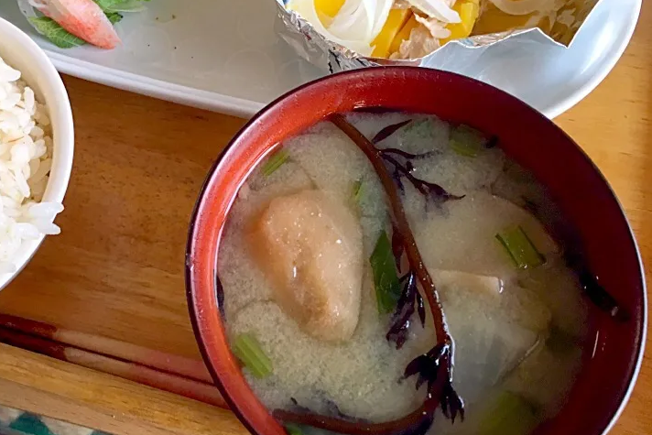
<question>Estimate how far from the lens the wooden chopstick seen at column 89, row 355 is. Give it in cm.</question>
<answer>36.4</answer>
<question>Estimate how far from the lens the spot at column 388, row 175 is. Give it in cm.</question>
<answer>35.6</answer>
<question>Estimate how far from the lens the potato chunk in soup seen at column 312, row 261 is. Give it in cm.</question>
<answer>34.0</answer>
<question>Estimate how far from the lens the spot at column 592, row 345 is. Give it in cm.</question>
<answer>32.7</answer>
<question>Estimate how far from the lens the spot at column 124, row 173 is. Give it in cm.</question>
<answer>39.5</answer>
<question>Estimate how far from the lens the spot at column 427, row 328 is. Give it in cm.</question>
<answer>33.6</answer>
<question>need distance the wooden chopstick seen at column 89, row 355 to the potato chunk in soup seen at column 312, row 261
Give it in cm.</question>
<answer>8.4</answer>
